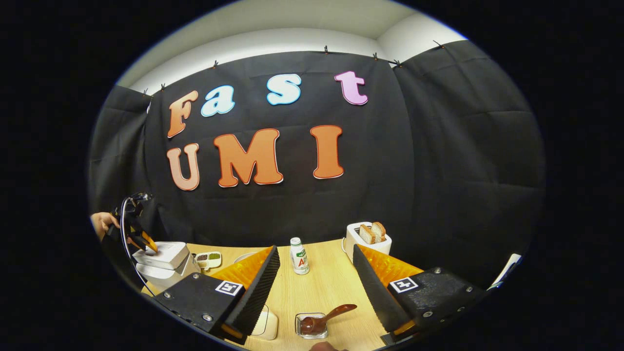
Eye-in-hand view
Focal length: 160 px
In the actual world, the bottle @ [299, 256] is how far from the divided dish @ [208, 258]? Reply in plain English. Answer: The divided dish @ [208, 258] lies at a distance from the bottle @ [299, 256] of about 51 centimeters.
Find the distance between the divided dish @ [208, 258] and the camera. Reply in plain English. Answer: From where the picture was taken, the divided dish @ [208, 258] is about 56 centimeters away.
What's the depth to the bottle @ [299, 256]? Reply in plain English. Answer: The z-distance from the camera to the bottle @ [299, 256] is 48 centimeters.
Depth to point [302, 155], please. Reply in plain English. Answer: The distance from the camera to point [302, 155] is 76 centimeters.
What's the z-distance of point [246, 143] from the camera? Reply in plain English. Answer: The distance between the lens and point [246, 143] is 72 centimeters.
So how far is point [418, 124] from point [198, 185]? Reply in plain English. Answer: The segment joining point [418, 124] and point [198, 185] has a length of 134 centimeters.
